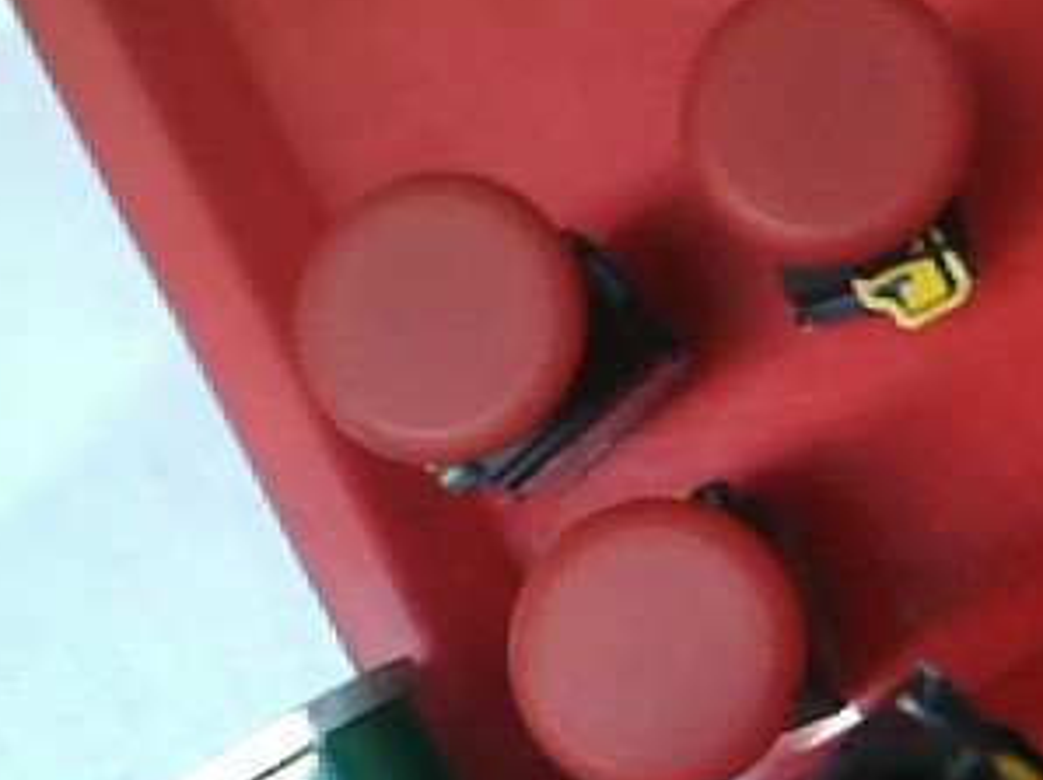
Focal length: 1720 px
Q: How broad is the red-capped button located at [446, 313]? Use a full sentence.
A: Side to side, the width of the red-capped button located at [446, 313] is about 3.8 cm.
